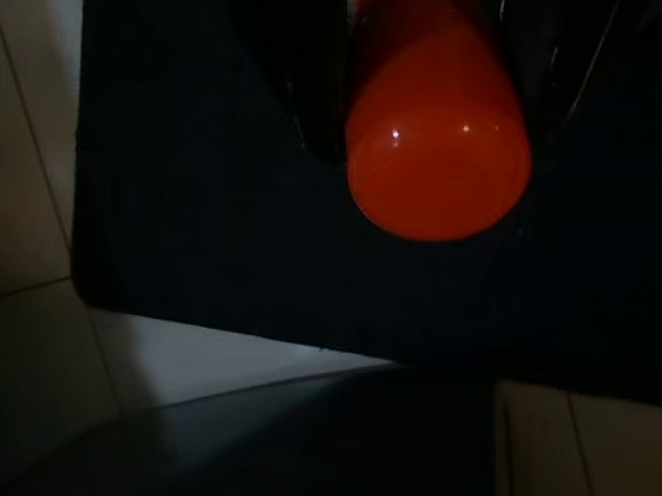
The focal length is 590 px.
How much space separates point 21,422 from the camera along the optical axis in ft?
2.884

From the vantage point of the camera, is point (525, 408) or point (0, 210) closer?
point (525, 408)

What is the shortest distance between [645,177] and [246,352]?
1.684 feet

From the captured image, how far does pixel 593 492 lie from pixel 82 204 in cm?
74.0

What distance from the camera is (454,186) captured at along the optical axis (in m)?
0.072

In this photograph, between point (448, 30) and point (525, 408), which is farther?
point (525, 408)

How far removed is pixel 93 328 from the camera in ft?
2.695

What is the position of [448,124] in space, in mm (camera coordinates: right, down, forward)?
(14, -14, 68)

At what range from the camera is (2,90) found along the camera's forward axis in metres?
0.780

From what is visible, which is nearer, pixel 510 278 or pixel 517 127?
pixel 517 127

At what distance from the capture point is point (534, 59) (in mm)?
72

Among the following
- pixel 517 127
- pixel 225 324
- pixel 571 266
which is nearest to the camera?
pixel 517 127

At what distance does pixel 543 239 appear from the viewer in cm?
64.4

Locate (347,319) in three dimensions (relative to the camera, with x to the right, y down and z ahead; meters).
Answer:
(0.021, 0.086, 0.714)

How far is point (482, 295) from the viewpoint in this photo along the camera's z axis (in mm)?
672

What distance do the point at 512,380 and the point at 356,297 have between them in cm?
20.8

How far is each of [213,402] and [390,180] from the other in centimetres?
75.0

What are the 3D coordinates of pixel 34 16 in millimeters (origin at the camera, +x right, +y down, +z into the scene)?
(-368, -289, 746)

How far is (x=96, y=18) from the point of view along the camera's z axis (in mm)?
725

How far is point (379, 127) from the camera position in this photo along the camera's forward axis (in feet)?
0.231

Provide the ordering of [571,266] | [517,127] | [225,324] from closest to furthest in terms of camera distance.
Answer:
1. [517,127]
2. [571,266]
3. [225,324]

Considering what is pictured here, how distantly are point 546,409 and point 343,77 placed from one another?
2.273 ft
